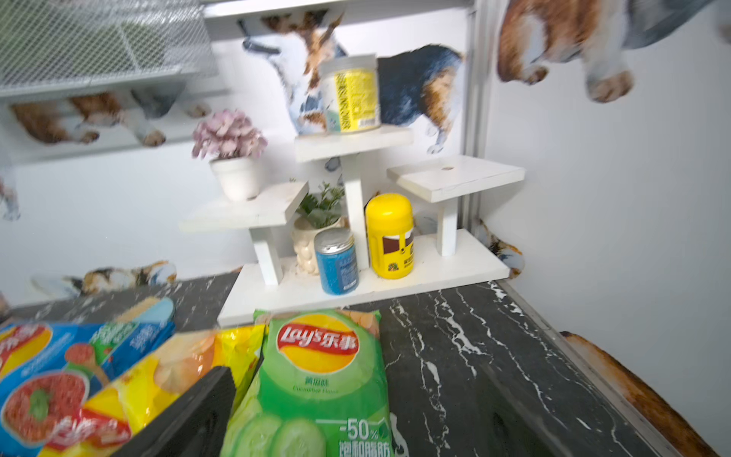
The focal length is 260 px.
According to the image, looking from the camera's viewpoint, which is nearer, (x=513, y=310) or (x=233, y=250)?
(x=513, y=310)

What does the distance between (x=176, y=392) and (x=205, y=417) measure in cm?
20.5

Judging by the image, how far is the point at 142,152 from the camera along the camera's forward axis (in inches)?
18.72

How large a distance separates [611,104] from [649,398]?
27.2cm

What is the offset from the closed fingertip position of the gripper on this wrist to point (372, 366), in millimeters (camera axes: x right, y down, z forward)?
(16, 70, 149)

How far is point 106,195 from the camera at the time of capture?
1.633 feet

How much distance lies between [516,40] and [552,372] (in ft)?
1.310

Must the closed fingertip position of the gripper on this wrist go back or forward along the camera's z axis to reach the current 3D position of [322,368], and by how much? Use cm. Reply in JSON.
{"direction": "forward", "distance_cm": 13.4}

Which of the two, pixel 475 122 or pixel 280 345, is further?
pixel 475 122

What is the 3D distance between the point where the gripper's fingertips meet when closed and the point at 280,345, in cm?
17.2

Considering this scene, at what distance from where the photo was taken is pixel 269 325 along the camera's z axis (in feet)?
0.910

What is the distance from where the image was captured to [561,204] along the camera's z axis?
0.317 m

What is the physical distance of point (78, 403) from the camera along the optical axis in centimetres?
26.6

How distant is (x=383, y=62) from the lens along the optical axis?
45.6 centimetres

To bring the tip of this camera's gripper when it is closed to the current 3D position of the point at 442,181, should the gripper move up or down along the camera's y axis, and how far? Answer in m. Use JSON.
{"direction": "up", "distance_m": 0.116}

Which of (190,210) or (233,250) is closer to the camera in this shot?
(190,210)

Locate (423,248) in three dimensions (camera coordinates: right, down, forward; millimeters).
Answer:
(133, 32, 496)

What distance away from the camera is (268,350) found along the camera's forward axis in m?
0.239

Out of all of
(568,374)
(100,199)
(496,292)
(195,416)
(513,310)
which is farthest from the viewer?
(100,199)

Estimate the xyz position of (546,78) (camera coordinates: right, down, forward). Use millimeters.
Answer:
(238, -177, 317)

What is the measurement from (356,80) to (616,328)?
40.3 centimetres

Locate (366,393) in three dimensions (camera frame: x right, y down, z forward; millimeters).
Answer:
(10, 128, 217)

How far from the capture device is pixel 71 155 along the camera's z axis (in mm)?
465

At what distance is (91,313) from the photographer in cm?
47.4

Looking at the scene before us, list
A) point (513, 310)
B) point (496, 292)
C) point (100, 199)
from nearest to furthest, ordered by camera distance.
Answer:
1. point (513, 310)
2. point (496, 292)
3. point (100, 199)

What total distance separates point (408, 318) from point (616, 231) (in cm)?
24.7

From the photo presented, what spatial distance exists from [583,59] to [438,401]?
1.203 ft
